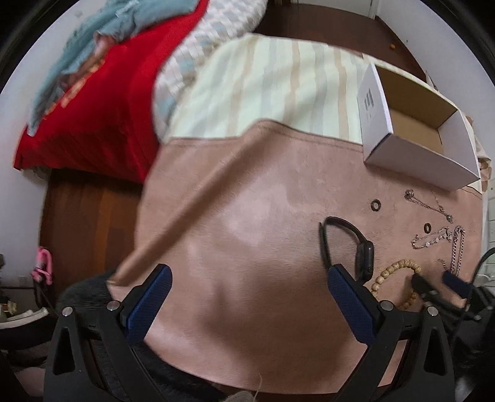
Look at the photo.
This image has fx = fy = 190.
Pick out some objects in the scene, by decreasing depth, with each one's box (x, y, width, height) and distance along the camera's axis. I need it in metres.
- striped cloth: [163, 34, 272, 110], 0.209 m
- black ring: [370, 199, 11, 13], 0.174 m
- silver necklace: [404, 189, 49, 34], 0.169 m

